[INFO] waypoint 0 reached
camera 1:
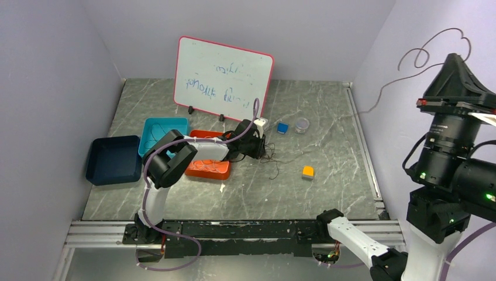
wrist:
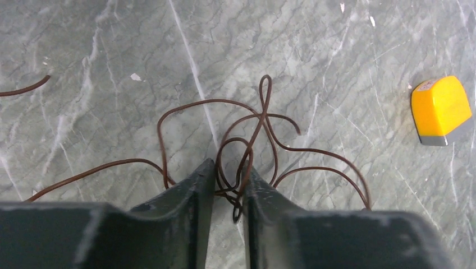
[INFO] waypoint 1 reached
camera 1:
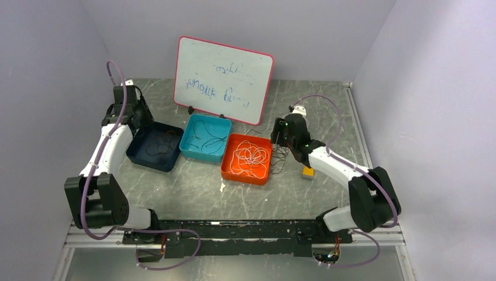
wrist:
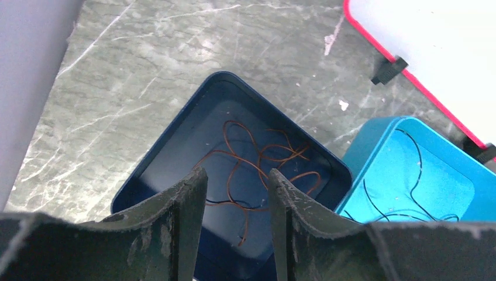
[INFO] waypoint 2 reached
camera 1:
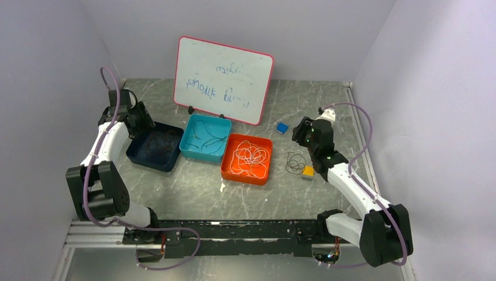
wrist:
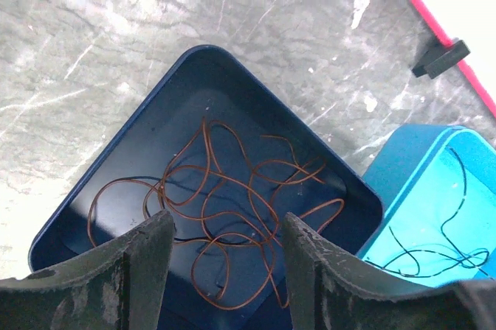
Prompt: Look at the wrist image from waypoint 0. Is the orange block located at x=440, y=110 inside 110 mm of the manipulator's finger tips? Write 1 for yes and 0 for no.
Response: 0

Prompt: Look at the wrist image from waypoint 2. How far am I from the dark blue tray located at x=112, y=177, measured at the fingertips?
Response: 133 mm.

